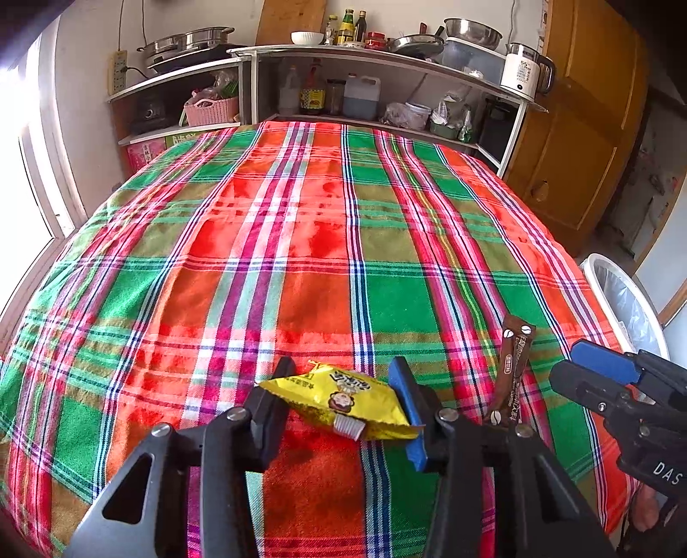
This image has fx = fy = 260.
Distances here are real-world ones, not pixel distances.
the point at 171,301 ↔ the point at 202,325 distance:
3.1 cm
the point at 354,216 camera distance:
21.7 cm
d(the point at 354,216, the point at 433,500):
20.7 cm
